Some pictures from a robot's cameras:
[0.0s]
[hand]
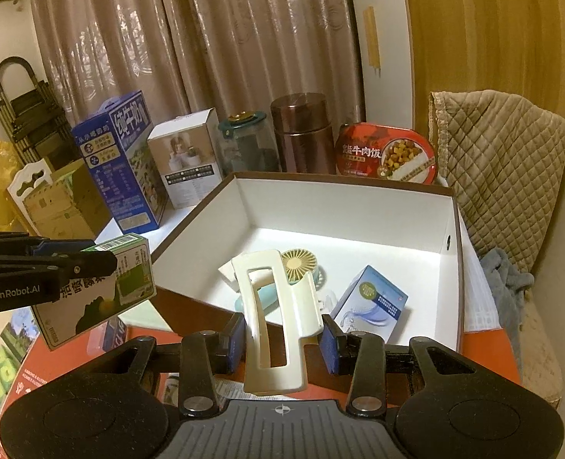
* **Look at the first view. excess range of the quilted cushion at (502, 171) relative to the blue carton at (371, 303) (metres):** 0.225
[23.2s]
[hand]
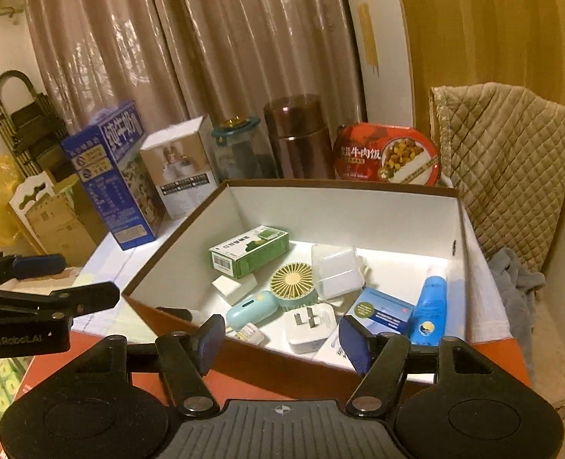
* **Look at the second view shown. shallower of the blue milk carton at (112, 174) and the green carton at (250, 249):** green carton
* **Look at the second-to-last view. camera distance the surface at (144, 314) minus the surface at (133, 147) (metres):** -0.110
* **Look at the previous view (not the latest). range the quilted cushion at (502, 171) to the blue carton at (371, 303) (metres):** 0.526
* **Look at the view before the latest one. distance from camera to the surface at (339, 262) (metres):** 0.424
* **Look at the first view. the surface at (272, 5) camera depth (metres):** 1.050
